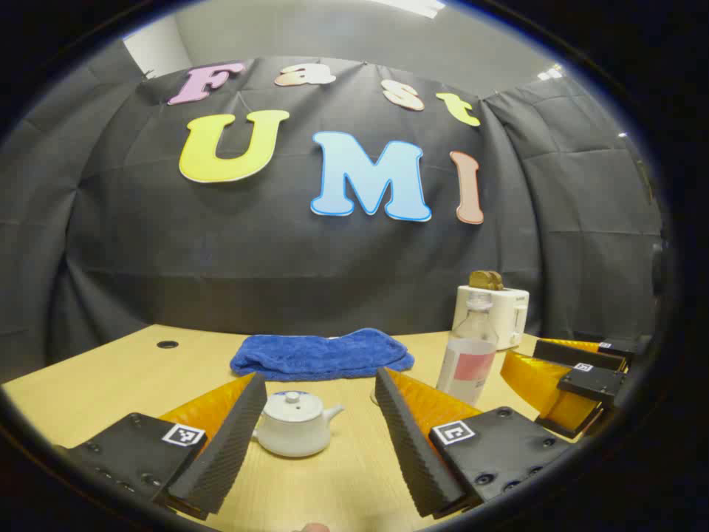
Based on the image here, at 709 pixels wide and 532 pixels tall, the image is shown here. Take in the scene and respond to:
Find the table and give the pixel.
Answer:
(89, 384)

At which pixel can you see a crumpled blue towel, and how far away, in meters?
(322, 353), 0.448 meters

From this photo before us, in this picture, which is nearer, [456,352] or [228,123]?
[456,352]

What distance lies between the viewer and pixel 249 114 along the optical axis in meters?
0.59

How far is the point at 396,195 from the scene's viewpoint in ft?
2.32

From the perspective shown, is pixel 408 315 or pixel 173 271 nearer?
pixel 173 271

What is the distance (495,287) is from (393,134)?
657mm

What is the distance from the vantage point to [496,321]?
1.634ft

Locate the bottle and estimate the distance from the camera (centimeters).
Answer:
(467, 355), 22.1 centimeters

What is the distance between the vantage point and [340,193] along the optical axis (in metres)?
0.67

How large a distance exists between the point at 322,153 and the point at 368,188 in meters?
0.20

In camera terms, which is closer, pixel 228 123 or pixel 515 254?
pixel 228 123

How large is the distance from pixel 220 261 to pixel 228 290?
0.10 metres

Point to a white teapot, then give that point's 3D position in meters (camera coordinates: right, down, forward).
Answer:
(292, 427), at (-0.052, 0.176, 0.171)

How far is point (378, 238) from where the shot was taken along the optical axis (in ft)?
2.27

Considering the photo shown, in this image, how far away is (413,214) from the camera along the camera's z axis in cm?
71.6

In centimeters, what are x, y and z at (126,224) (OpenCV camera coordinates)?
(-67.7, -15.5, 45.3)

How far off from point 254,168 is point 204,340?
569mm

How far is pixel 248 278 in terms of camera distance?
0.61 meters

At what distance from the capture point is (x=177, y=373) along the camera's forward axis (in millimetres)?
304

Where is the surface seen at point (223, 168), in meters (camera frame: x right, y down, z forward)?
(-0.371, -0.334, 0.560)
